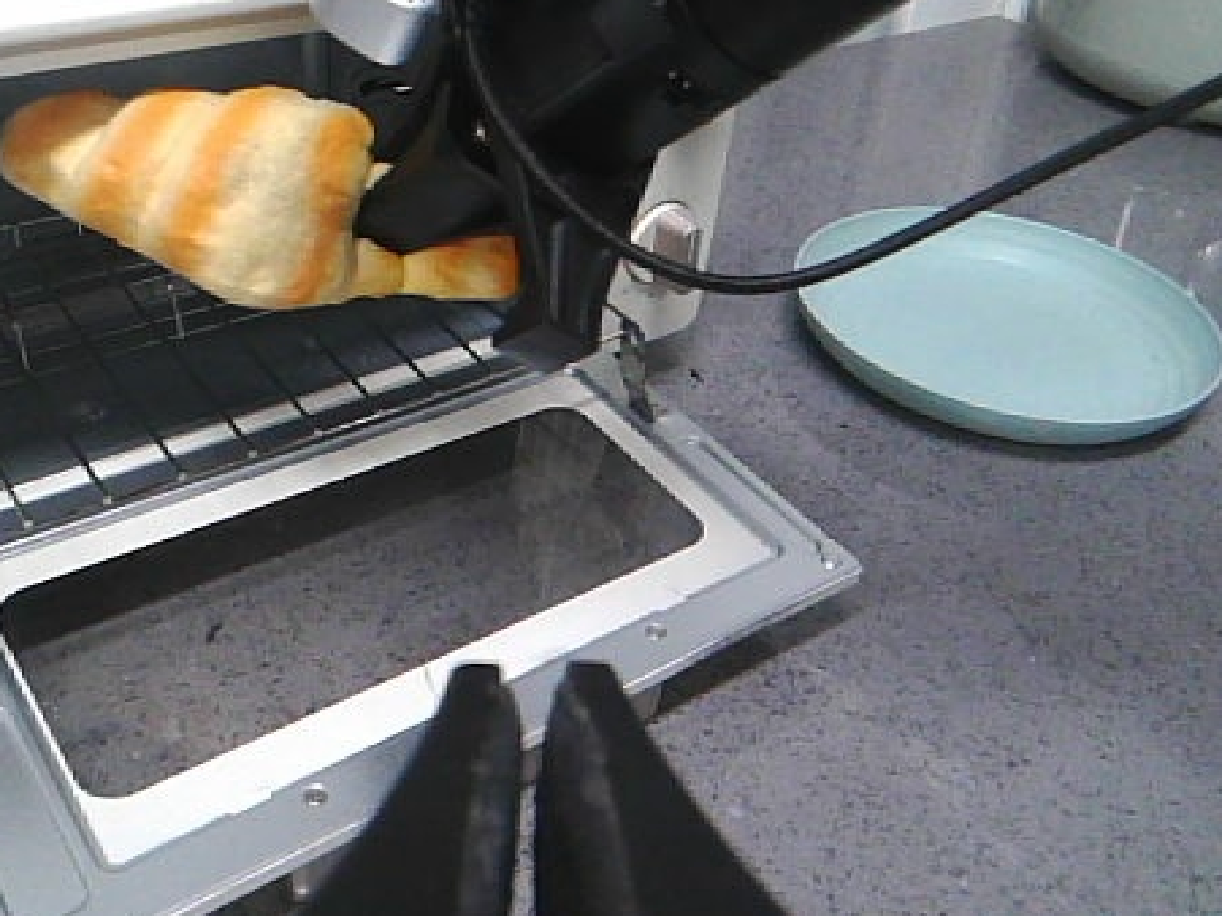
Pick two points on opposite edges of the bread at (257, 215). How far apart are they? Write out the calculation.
True size ≈ 6.4 cm
Opposite edges: (254, 90), (260, 307)
Apparent size = √((260 − 254)² + (307 − 90)²) = 217 px
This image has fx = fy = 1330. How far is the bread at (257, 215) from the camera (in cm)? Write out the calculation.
Distance = focal length × true size / apparent size = 1330 × 6.4 / 217 = 39.2 cm
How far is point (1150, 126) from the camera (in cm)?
33.1
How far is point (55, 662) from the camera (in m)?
0.43
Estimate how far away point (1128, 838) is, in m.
0.41
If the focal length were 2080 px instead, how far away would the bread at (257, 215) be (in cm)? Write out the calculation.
Distance = focal length × true size / apparent size = 2080 × 6.4 / 217 = 61.3 cm
